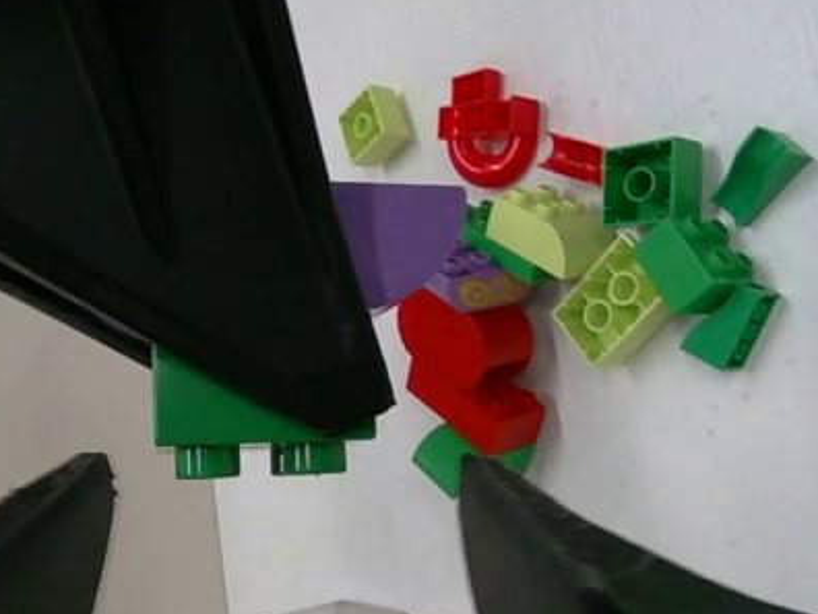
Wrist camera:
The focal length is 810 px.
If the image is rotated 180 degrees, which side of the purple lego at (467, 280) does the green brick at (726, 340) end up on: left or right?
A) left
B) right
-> A) left
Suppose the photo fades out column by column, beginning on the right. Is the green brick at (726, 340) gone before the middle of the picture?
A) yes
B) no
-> A) yes
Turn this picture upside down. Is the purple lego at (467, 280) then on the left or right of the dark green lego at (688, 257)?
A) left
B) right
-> B) right
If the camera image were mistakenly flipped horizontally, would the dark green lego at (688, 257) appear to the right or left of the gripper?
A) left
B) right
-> A) left
